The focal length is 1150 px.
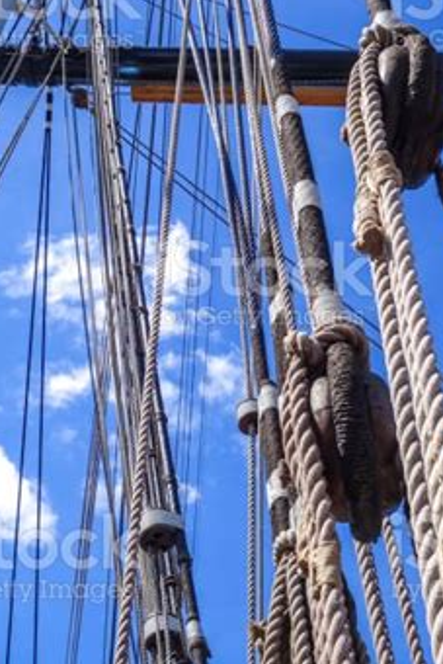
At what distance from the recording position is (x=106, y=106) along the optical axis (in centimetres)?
581

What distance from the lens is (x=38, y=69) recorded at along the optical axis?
9.87 m

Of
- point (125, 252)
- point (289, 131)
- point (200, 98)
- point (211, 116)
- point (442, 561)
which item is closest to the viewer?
point (442, 561)

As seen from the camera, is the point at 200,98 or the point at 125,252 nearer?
the point at 125,252

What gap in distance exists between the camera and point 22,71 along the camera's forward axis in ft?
32.7

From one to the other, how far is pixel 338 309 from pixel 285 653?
682 mm

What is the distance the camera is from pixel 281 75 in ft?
9.77

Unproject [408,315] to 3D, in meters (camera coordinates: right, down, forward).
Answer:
(0.29, -0.03, 1.81)

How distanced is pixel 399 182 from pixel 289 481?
2.37 feet

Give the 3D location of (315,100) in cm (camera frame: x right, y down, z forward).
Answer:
(80, -199, 981)

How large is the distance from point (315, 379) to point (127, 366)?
9.40 feet

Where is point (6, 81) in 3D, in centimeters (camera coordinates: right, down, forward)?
(-128, -150, 691)

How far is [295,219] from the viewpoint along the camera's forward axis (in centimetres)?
258

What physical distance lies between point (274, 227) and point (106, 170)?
10.2 feet

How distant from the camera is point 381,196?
2058 mm

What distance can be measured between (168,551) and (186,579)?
0.15 meters

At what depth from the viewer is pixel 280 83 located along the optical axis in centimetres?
295

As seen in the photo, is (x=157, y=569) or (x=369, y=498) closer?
(x=369, y=498)

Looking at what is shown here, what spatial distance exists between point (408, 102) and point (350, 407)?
66cm

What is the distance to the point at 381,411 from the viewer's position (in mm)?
2169

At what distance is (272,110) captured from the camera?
2891mm

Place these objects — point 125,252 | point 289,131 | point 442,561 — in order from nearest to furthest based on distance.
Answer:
point 442,561, point 289,131, point 125,252
